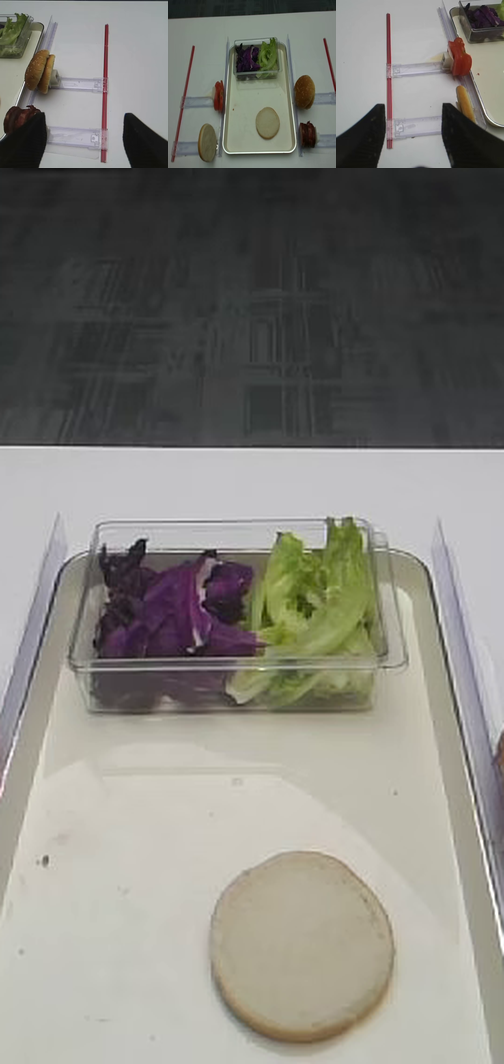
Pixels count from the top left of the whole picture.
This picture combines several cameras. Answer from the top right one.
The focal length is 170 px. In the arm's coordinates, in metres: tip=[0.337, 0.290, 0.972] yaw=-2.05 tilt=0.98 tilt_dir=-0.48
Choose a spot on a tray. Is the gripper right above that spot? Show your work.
Tray: at (496, 120)
Spot straight below the gripper: (412, 164)
Offset right in the picture ≈ 0.166 m
Offset up in the picture ≈ 0.075 m
Picture right, in the arm's axes = (cos(yaw), sin(yaw)) = (cos(-2.05), sin(-2.05)) = (-0.461, -0.887)
Picture up, in the arm's axes = (-sin(yaw), cos(yaw)) = (0.887, -0.461)
Move = offset right × picture right + offset up × picture up = 0.166 × (-0.461, -0.887) + 0.075 × (0.887, -0.461) = (-0.010, -0.182) m
Goal = tip + move = (0.337, 0.290) + (-0.010, -0.182) = (0.327, 0.108) m
Length of the move = √((-0.010)² + (-0.182)²) = 0.182 m
Lined up (within 0.02 m)? 0.182 ≥ 0.02, so no
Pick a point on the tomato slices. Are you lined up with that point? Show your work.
Tomato slices: at (460, 60)
Spot straight below the gripper: (412, 164)
Offset right in the picture ≈ 0.101 m
Offset up in the picture ≈ 0.183 m
Picture right, in the arm's axes = (cos(yaw), sin(yaw)) = (cos(-2.05), sin(-2.05)) = (-0.461, -0.887)
Picture up, in the arm's axes = (-sin(yaw), cos(yaw)) = (0.887, -0.461)
Move = offset right × picture right + offset up × picture up = 0.101 × (-0.461, -0.887) + 0.183 × (0.887, -0.461) = (0.116, -0.174) m
Goal = tip + move = (0.337, 0.290) + (0.116, -0.174) = (0.453, 0.116) m
Length of the move = √(0.116² + (-0.174)²) = 0.209 m
Lined up (within 0.02 m)? 0.209 ≥ 0.02, so no
